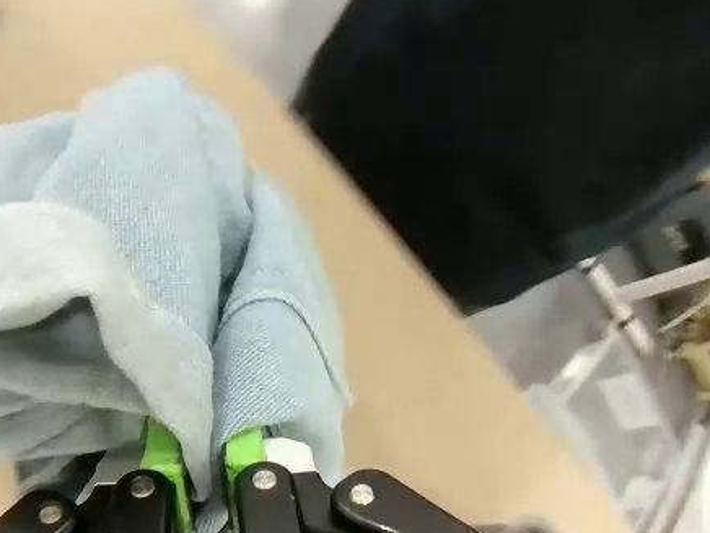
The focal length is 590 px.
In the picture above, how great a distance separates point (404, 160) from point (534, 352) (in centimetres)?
129.5

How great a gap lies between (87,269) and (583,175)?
1.363 ft

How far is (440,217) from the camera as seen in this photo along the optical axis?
536 mm

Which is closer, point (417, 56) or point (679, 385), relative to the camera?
point (417, 56)

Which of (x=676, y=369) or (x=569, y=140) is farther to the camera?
(x=676, y=369)

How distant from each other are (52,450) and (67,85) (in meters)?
0.330

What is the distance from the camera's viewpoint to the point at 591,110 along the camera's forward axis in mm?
400

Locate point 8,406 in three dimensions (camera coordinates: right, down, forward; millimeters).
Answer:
(-74, 30, 109)

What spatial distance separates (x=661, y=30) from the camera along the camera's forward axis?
34.0 cm

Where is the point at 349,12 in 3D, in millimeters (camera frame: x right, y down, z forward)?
(-3, -242, 529)

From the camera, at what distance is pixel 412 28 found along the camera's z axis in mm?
457

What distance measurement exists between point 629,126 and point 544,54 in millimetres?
81

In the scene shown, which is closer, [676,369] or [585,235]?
[585,235]

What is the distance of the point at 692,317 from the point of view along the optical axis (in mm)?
2003

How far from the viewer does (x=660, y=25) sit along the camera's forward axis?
13.36 inches

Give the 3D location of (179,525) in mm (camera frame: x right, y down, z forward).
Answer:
(-32, 48, 100)

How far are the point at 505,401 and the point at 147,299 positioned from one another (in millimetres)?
406

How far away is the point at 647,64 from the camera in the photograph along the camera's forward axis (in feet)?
1.176

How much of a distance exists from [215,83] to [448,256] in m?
0.271

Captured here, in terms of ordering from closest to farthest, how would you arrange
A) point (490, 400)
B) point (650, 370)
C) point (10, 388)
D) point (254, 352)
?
1. point (10, 388)
2. point (254, 352)
3. point (490, 400)
4. point (650, 370)

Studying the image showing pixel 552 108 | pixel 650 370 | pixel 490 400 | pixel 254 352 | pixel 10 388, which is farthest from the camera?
pixel 650 370

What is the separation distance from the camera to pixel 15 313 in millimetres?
88

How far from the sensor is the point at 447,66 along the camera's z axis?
0.452 metres
